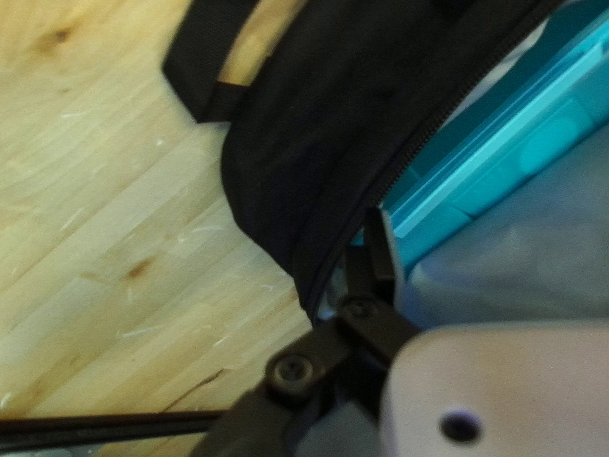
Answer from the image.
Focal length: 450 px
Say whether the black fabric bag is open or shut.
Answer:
The black bag is open.
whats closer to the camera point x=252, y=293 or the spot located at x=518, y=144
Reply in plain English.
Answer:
The nearer to the camera, of point x=252, y=293 and the spot located at x=518, y=144, is the spot located at x=518, y=144.
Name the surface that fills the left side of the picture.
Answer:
A light wooden surface
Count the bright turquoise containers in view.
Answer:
One
